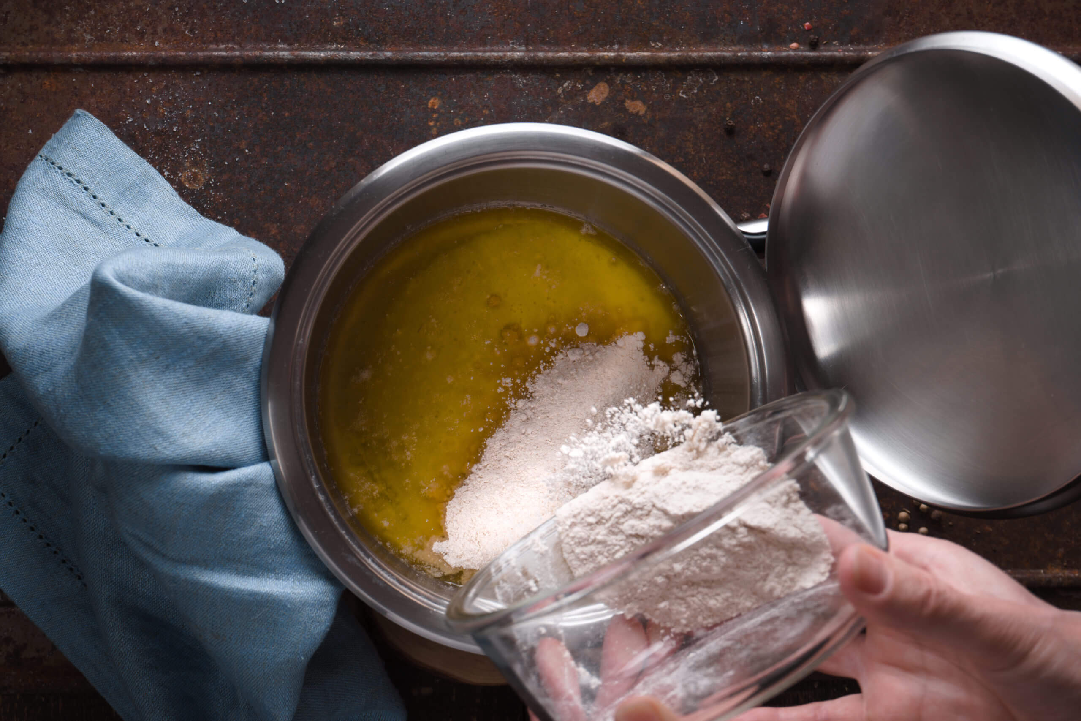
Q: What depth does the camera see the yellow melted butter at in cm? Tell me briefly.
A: 40.3 cm from the camera.
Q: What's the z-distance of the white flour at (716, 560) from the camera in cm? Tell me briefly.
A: Somewhere near 27.3 cm.
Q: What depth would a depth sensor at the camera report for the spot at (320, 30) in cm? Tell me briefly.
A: That's 41.9 cm.
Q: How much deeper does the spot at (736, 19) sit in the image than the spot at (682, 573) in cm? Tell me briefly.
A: Around 15.4 cm, I think.
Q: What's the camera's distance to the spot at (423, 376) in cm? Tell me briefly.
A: Looks like 40.0 cm.
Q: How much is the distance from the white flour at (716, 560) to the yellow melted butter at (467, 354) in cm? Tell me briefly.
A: That's roughly 17.0 cm.
